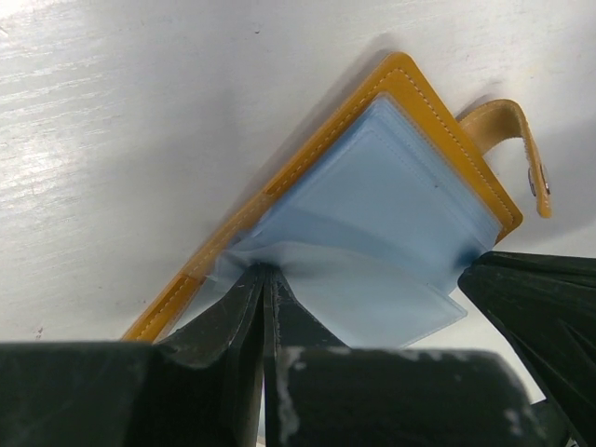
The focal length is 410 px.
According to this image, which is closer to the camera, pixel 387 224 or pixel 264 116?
pixel 264 116

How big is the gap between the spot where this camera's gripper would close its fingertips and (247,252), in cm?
1.5

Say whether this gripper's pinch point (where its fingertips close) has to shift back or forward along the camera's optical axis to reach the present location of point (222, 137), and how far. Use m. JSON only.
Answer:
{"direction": "back", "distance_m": 0.027}

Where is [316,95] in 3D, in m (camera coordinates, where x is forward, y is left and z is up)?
(0.126, -0.005, 0.040)

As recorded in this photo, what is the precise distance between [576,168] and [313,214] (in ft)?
0.420

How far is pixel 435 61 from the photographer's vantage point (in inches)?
5.25

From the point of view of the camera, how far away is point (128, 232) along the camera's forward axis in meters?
0.127

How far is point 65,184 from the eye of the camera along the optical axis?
0.114 metres

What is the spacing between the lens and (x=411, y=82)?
12.9 centimetres

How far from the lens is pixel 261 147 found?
0.128m

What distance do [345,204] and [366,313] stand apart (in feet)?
0.180

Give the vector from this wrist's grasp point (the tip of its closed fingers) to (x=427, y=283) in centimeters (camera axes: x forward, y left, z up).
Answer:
(1.8, -6.4, -0.6)

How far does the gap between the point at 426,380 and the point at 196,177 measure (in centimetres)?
10.6

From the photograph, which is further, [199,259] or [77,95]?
[199,259]

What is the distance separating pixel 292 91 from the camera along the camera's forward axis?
0.123 metres

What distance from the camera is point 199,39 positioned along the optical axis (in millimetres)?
107

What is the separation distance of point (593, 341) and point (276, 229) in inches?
4.07

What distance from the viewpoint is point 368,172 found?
0.131 metres

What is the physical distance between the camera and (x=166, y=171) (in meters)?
0.122

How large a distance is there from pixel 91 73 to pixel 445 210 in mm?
122

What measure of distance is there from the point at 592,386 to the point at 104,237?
0.518 feet

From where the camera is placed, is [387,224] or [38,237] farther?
[387,224]

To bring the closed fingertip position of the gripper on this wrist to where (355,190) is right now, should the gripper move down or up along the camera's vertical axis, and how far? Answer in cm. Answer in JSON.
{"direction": "up", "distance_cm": 2.9}

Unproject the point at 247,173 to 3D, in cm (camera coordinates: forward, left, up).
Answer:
(13.1, 1.7, 1.6)

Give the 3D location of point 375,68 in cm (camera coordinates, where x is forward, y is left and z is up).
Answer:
(12.7, -2.4, 4.8)
